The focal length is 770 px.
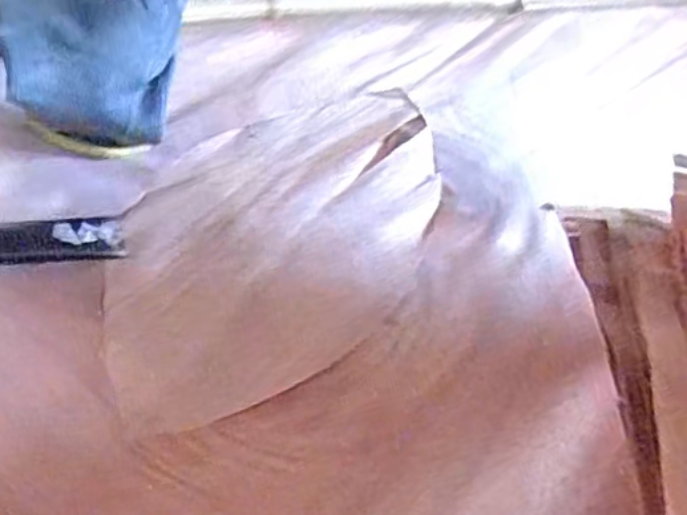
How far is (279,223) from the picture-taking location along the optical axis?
0.369m

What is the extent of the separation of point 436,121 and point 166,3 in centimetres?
15.9

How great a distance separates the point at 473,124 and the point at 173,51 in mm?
171

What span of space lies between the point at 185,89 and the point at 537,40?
23.1 cm

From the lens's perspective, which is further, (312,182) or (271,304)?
(312,182)

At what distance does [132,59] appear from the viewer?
35.6 centimetres

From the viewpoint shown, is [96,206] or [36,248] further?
[96,206]

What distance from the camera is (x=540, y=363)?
33.9cm

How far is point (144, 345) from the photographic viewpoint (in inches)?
11.96

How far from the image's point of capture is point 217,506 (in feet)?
0.907

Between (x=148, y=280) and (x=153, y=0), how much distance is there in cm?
13.4

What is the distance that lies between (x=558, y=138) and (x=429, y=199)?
0.335 ft

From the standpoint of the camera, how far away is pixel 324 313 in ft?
1.102

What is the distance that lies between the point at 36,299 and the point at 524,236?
223 millimetres

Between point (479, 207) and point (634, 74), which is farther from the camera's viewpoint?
point (634, 74)

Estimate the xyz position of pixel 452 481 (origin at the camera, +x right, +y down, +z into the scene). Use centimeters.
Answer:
(4.1, 8.6, 29.9)

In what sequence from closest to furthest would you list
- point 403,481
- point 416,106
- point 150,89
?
point 403,481
point 150,89
point 416,106

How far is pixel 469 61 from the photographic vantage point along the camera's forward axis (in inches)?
20.46

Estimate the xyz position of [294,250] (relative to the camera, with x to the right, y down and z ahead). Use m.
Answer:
(-0.024, -0.002, 0.357)

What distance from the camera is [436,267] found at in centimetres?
36.6

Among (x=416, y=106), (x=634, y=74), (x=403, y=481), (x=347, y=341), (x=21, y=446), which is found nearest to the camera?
(x=21, y=446)

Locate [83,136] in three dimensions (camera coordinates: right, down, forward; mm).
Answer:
(-128, -60, 376)

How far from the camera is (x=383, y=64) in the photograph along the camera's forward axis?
1.646 ft
